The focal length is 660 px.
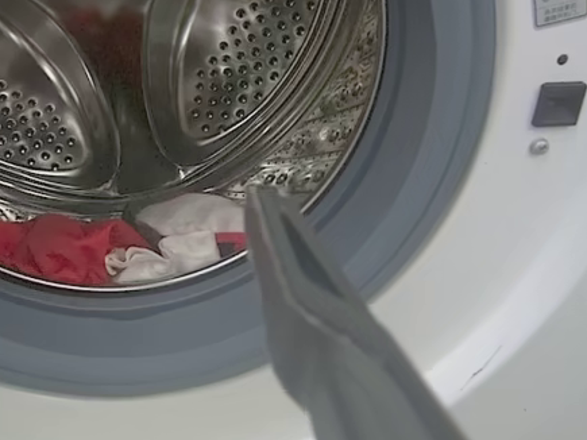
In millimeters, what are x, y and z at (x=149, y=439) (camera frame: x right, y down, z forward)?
(-88, 135, 410)

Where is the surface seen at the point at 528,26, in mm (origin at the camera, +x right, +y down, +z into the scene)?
(106, -90, 333)

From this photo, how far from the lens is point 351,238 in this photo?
38.8cm

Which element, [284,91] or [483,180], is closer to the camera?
[483,180]

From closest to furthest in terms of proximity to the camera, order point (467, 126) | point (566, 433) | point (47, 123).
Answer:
1. point (467, 126)
2. point (566, 433)
3. point (47, 123)

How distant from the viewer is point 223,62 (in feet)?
2.35

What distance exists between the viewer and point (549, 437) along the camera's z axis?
46.8 cm

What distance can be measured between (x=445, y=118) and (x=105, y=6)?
422 mm

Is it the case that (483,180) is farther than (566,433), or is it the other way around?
(566,433)

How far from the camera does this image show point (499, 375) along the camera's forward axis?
423 mm

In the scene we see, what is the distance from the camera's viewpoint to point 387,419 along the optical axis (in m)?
0.07

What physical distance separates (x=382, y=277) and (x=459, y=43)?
0.13 metres

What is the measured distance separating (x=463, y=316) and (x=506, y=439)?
92mm

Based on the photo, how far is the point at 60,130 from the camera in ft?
2.29

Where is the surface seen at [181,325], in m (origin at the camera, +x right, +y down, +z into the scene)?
(-0.068, 0.065, 0.408)

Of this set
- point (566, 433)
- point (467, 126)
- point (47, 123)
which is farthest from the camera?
point (47, 123)

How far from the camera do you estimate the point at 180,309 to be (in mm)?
424

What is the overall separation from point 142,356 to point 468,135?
0.21m

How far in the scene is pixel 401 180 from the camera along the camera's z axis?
365mm

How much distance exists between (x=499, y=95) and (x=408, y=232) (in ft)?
0.27

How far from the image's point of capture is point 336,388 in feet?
0.25

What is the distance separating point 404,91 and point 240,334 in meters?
0.16
